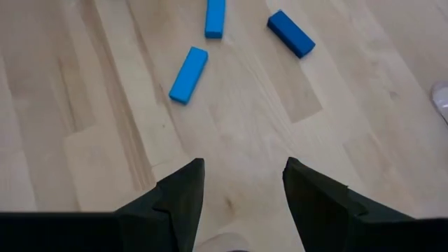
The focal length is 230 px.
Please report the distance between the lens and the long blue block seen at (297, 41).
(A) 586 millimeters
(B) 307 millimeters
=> (B)
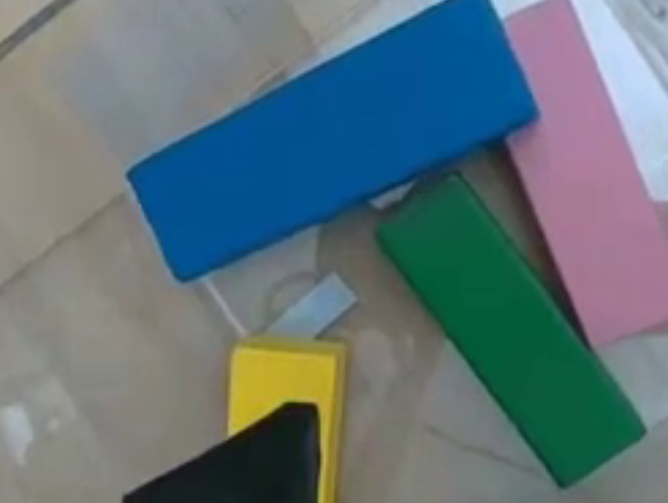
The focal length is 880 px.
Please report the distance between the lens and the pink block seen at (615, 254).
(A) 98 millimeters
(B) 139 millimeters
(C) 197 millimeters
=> (C)
